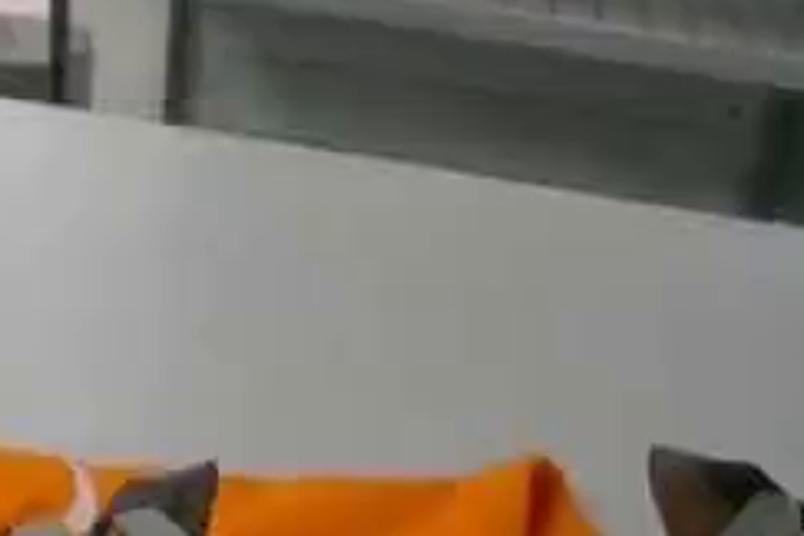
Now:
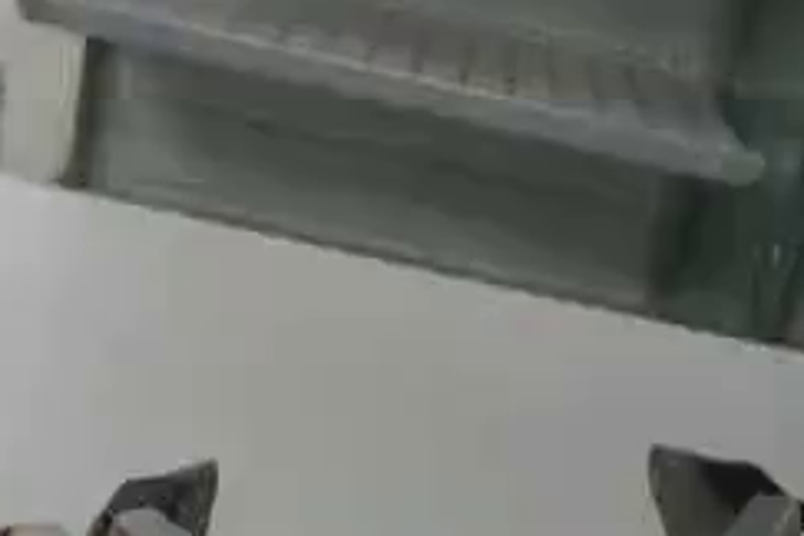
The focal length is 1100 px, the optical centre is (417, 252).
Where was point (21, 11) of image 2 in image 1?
out of view
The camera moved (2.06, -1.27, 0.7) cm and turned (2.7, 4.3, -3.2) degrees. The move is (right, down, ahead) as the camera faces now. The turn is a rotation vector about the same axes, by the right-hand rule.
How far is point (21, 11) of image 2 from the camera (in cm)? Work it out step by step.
Same point in image 1: out of view, so can't triangulate
Depth ≈ 131.2 cm
